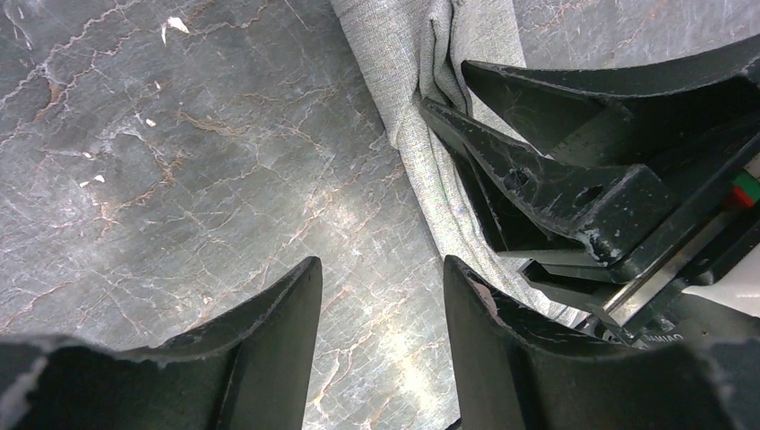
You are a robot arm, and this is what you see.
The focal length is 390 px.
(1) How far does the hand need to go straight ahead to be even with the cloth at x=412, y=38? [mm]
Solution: 95 millimetres
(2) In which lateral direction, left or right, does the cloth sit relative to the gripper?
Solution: Right
